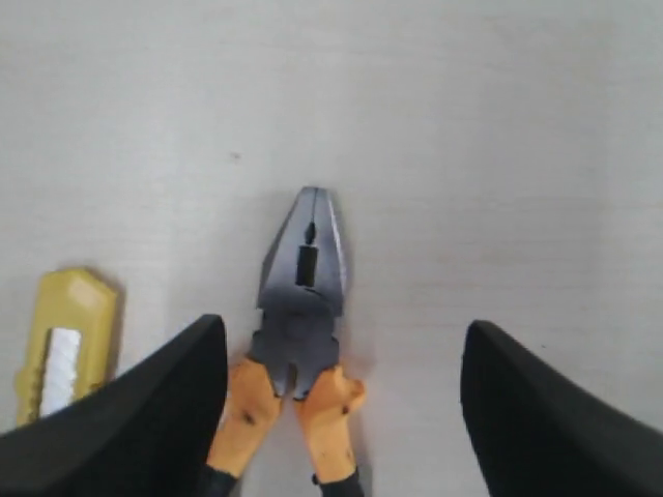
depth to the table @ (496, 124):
168 millimeters
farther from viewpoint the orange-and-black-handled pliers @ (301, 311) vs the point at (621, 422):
the orange-and-black-handled pliers @ (301, 311)
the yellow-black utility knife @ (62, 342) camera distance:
153 millimeters
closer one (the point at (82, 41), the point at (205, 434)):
the point at (205, 434)
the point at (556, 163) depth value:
170 millimeters
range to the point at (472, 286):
172 millimeters
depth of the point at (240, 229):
168 millimeters
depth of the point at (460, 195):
169 millimeters
